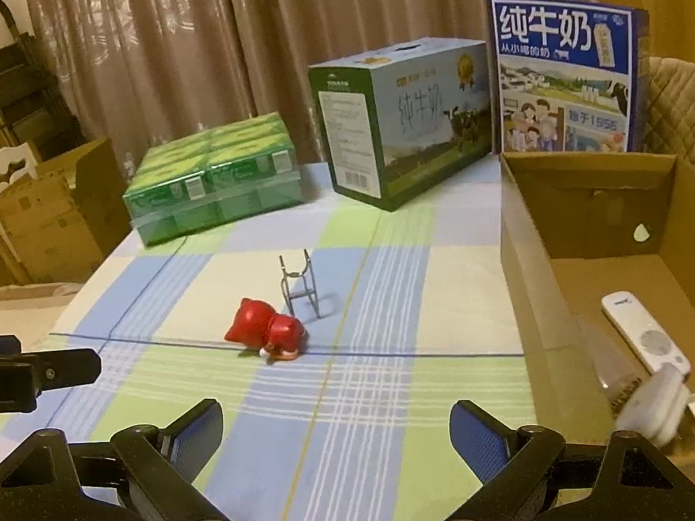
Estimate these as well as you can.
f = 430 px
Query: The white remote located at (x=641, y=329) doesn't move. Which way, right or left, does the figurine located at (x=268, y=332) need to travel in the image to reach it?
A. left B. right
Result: B
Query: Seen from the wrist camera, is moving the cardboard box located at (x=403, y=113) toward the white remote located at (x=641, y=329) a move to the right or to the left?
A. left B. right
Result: B
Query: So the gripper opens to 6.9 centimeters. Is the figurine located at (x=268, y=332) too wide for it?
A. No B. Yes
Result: A
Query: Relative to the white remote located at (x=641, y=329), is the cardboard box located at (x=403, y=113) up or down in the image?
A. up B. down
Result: A
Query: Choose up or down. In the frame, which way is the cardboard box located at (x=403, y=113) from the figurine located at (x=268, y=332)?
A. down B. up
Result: B
